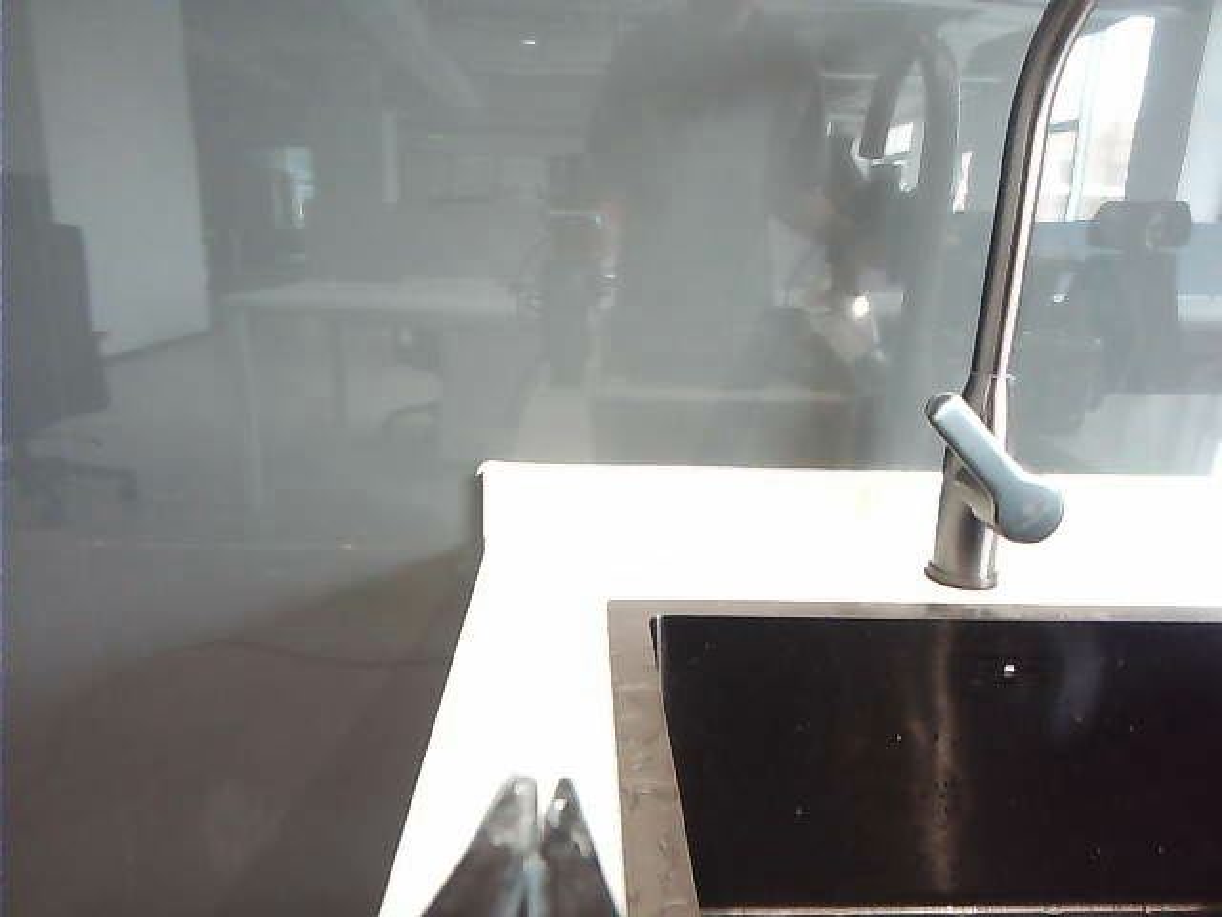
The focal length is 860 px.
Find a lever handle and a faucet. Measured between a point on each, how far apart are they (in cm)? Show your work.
Lever handle: at (1024, 511), depth: about 51.4 cm
Faucet: at (990, 497), depth: about 52.4 cm
Difference in the image plane: about 1.7 cm
Depth difference = 52.4 - 51.4 = 1.0 cm
Total distance = sqrt(difference in the image plane^2 + depth difference^2) = sqrt(1.7^2 + 1.0^2) = 2.0 cm
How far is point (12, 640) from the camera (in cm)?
66.3
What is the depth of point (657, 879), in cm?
29.0
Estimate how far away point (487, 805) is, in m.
0.338
